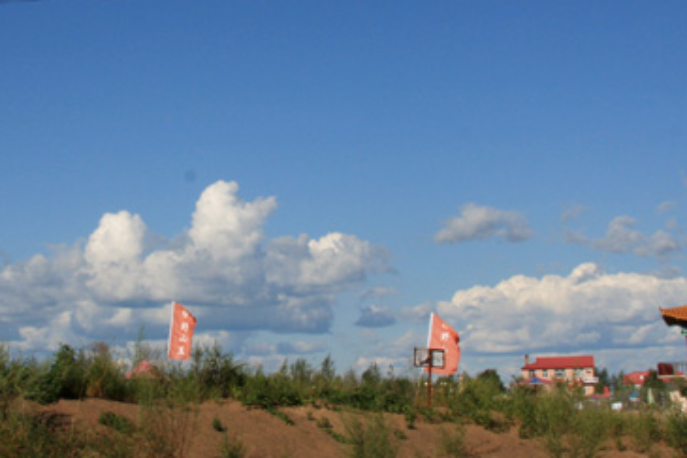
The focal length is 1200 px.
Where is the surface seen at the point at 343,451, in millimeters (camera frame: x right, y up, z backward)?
(-37, -4200, -23336)

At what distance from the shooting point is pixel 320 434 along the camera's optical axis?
24.3 metres

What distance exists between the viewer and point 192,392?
78.8 feet

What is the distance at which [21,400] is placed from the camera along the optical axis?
19883 millimetres

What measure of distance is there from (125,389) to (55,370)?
1.75 metres

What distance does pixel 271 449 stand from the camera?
74.3ft

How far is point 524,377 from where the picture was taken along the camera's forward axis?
35228mm

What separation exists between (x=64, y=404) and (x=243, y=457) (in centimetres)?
350

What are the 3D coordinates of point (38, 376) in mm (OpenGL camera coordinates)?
(-5514, -2669, -21524)

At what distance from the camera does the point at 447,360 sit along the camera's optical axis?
29.3m

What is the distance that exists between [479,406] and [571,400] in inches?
88.1

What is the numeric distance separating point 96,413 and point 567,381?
1542 cm

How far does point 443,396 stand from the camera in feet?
103

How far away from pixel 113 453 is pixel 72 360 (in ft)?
17.6

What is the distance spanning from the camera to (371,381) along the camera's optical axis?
3139cm

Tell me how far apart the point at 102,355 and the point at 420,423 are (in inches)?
300

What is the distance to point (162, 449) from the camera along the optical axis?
20.1 m

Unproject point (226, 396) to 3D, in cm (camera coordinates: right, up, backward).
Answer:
(-252, -358, -2592)
